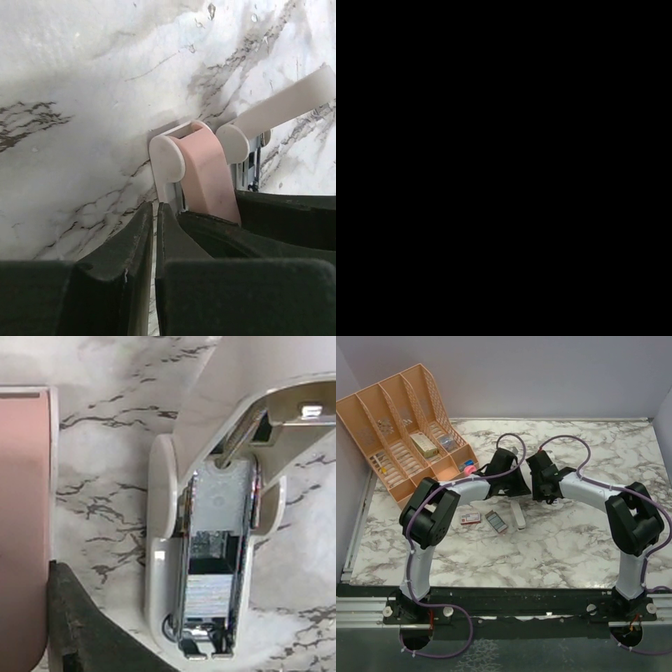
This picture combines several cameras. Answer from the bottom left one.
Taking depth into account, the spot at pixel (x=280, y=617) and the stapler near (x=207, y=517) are 5 cm apart.
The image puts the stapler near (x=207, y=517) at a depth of 15 cm.
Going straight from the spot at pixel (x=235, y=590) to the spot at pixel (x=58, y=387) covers 7 cm.
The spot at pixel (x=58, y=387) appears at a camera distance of 15 cm.
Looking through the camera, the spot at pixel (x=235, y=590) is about 16 cm away.
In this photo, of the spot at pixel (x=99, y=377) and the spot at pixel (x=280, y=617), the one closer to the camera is the spot at pixel (x=99, y=377).
